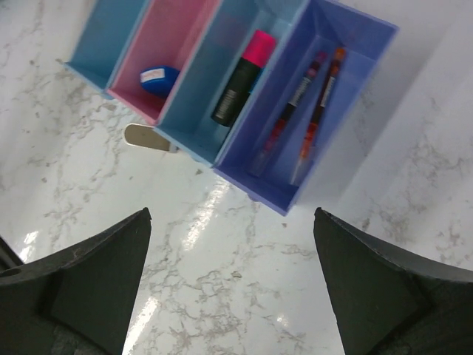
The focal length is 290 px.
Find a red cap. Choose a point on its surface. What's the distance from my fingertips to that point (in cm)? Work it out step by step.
Where the fingertips would meet: at (231, 218), depth ≈ 14.9 cm
Red cap: at (259, 52), depth ≈ 30.2 cm
Forward = object depth - fingertip depth = 30.2 - 14.9 = 15.3 cm
Right of the fingertips ≈ 2.7 cm
Down from the fingertips ≈ -15.3 cm
Total distance = √(forward² + right² + down²) = √(15.3² + 2.7² + (-15.3)²) = 21.8 cm
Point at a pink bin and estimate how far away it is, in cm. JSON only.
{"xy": [170, 32], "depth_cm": 32.9}
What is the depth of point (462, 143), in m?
0.255
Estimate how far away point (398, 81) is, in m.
0.273
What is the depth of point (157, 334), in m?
0.372
